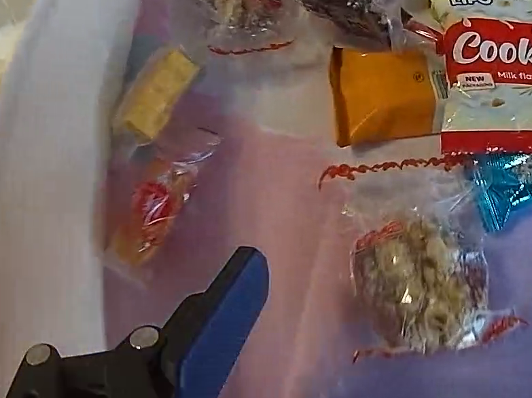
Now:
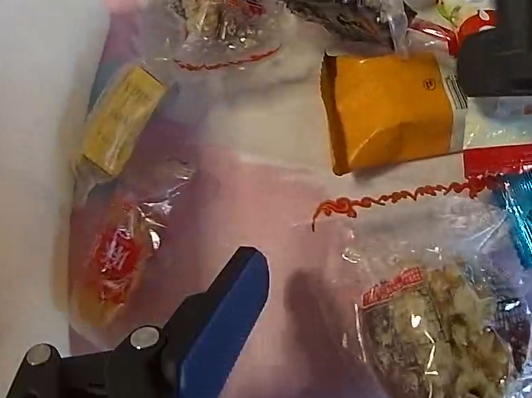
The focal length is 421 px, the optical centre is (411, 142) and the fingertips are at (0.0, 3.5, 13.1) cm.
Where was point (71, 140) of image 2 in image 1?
[110, 105]
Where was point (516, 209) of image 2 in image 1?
[482, 182]
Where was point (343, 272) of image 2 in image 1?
[341, 223]
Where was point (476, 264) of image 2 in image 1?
[446, 222]
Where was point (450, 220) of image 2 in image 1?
[429, 187]
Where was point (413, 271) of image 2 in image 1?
[396, 223]
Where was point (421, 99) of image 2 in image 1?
[410, 88]
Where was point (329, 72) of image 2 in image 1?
[336, 62]
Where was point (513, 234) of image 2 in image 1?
[478, 202]
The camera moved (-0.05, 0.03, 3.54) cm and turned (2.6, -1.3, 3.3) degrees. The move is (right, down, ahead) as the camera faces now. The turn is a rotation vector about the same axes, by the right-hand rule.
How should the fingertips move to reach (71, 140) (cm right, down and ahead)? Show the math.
Same point in image 1: (110, 105)
Lens distortion: too large to triangulate
Estimated depth ≈ 12.8 cm
Right of the camera ≈ -13.7 cm
Down from the camera ≈ -0.1 cm
Offset = (right, down, depth) - fingertips = (-13.7, -0.1, 12.8) - (0.0, 3.5, 13.1) = (-13.7, -3.6, -0.3) cm
Would closing now pinch that exact spot? no
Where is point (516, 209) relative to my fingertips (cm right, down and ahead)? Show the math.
Same point in image 1: (482, 182)
Lens distortion: too large to triangulate
Estimated depth ≈ 13.8 cm
Right of the camera = (x - centre x) * depth / focal length = (516 - 411) * 13.8 / 421 = 3.4 cm
Down from the camera = (y - centre y) * depth / focal length = (209 - 142) * 13.8 / 421 = 2.2 cm
Offset = (right, down, depth) - fingertips = (3.4, 2.2, 13.8) - (0.0, 3.5, 13.1) = (3.4, -1.3, 0.7) cm
Would closing now pinch that exact spot? maybe
